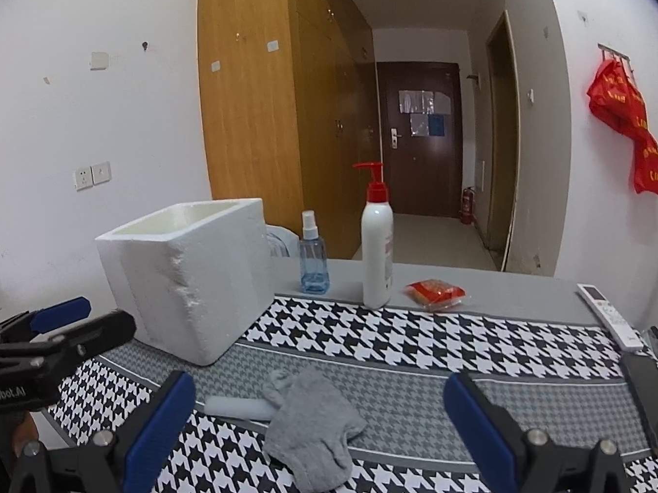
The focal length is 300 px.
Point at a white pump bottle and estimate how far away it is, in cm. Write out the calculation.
Location: (377, 248)
Edge pixels: (360, 236), (392, 234)
Apparent size = √((392 − 360)² + (236 − 234)²) = 32 px
Physical size ≈ 4.3 cm
Distance from the camera = focal length × physical size ÷ apparent size = 300 × 4.3 ÷ 32 = 40.3 cm
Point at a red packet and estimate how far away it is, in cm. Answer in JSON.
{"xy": [436, 293], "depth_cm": 40.3}
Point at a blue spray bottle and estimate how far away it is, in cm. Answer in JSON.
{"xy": [314, 258], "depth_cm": 45.6}
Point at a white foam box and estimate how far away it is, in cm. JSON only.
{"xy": [192, 273], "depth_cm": 28.8}
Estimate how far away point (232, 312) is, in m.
0.362
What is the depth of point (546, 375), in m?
0.258
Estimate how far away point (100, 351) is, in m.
0.121
